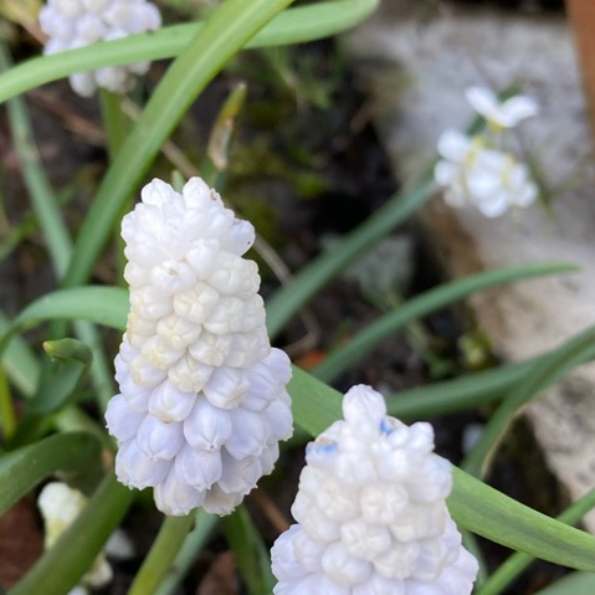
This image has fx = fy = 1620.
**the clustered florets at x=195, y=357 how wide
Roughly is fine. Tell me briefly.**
2 cm

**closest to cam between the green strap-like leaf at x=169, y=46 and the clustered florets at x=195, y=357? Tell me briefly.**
The clustered florets, it seems.

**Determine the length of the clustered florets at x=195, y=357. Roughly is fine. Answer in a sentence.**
It measures roughly 4 cm.

